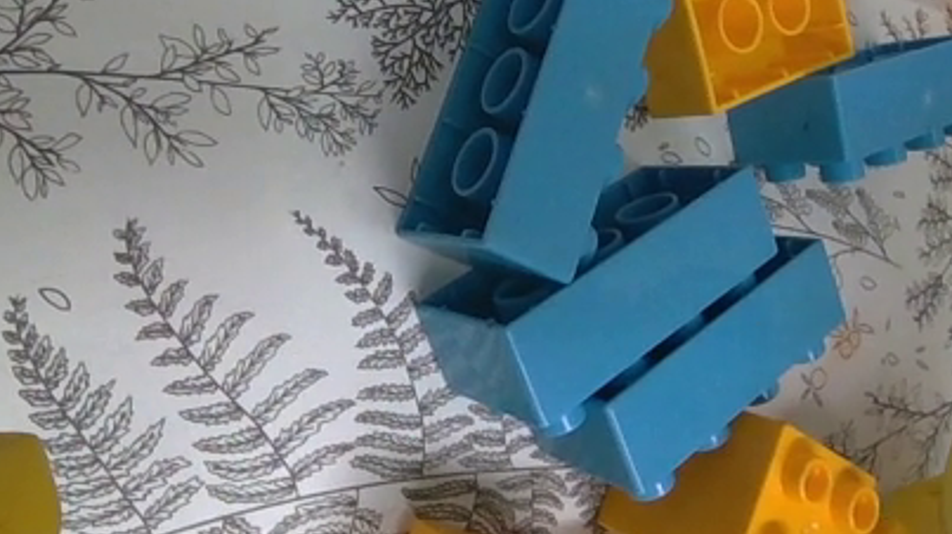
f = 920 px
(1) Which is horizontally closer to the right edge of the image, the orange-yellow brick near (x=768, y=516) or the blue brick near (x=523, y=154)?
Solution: the orange-yellow brick
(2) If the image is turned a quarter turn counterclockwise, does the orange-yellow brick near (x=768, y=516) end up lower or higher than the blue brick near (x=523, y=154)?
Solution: higher
